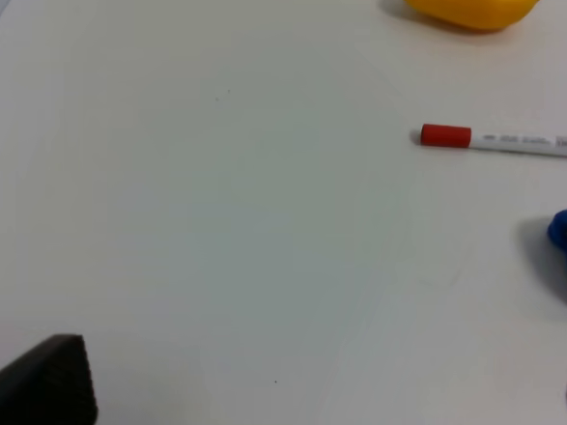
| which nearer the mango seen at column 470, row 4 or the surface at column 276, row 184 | the surface at column 276, row 184 |
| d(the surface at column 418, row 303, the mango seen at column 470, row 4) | 29 cm |
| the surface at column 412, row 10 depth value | 58 cm |
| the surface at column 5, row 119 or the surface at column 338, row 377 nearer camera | the surface at column 338, row 377 |
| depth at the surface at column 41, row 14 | 55 cm |
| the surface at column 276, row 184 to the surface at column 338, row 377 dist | 15 cm |
